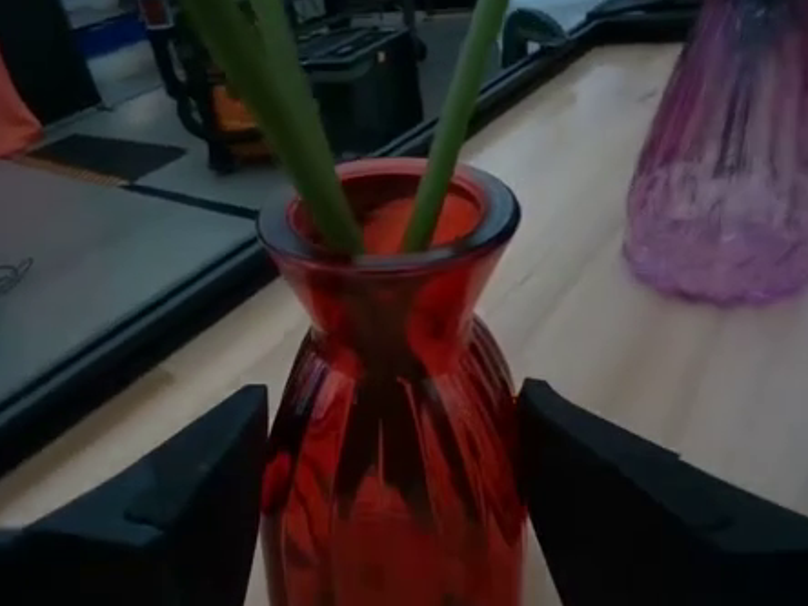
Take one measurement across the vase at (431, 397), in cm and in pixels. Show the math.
Physical size: about 3.8 cm
Edges: (283, 399), (512, 396)
Apparent size = sqrt((512 - 283)^2 + (399 - 396)^2) = 229 px
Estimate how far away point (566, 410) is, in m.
0.09
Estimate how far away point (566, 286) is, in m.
0.24
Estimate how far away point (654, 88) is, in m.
0.41
